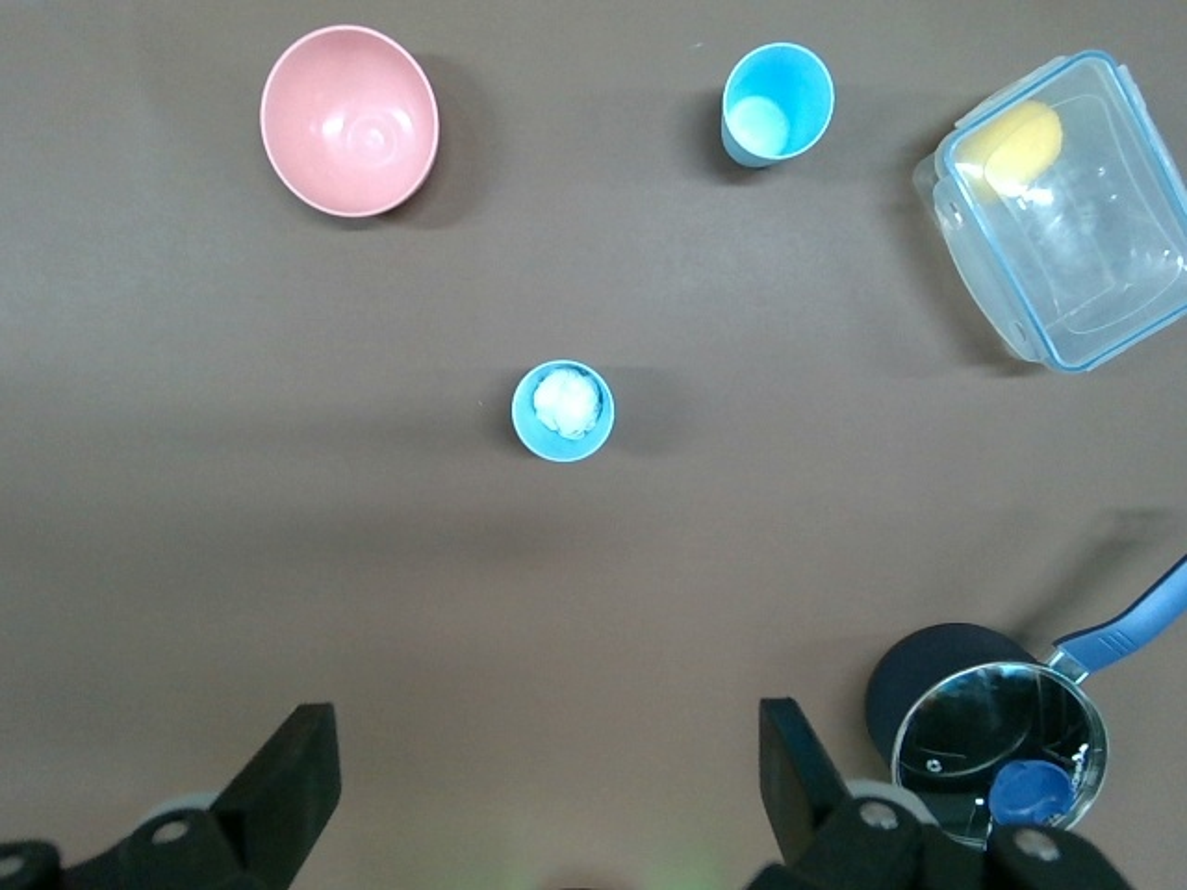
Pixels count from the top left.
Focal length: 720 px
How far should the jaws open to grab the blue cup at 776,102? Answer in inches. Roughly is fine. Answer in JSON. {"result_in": 3}
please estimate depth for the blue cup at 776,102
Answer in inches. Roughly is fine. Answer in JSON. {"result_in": 22}
